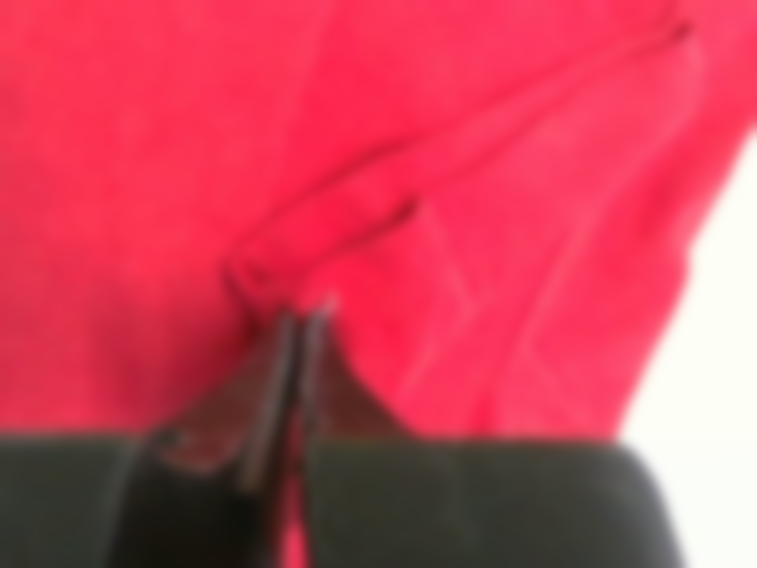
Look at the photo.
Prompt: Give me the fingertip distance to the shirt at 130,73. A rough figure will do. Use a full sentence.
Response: The shirt at 130,73 sits 7 cm from the gripper's fingertips.

